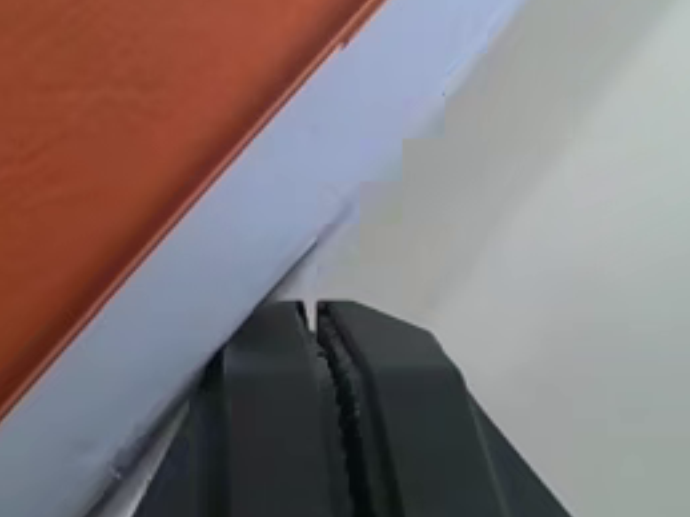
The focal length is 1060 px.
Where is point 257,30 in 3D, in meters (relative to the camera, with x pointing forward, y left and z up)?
(0.099, 0.008, 0.021)

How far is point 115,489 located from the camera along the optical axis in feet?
0.268

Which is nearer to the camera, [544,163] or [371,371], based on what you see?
[371,371]

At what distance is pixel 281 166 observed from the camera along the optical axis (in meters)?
0.088

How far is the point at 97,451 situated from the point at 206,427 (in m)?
0.011

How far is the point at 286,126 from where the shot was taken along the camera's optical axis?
8.9 cm

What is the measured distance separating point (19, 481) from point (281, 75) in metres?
0.044

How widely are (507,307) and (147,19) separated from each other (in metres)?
0.067

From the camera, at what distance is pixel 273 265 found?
0.087m

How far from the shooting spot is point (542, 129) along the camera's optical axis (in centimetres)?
14.8

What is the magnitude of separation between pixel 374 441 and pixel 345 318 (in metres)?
0.016

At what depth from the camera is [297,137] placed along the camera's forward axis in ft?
0.292

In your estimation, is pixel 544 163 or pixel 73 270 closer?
pixel 73 270

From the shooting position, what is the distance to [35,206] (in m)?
0.091

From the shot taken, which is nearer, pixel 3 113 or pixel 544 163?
pixel 3 113

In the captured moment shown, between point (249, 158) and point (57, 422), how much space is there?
27mm

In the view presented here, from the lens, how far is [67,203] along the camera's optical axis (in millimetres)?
92

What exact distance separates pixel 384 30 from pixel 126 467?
44mm

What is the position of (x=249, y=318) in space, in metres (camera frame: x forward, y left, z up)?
(0.086, 0.008, -0.005)

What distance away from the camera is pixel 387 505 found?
6.8 cm

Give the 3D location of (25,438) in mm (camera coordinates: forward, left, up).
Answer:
(78, 24, -14)
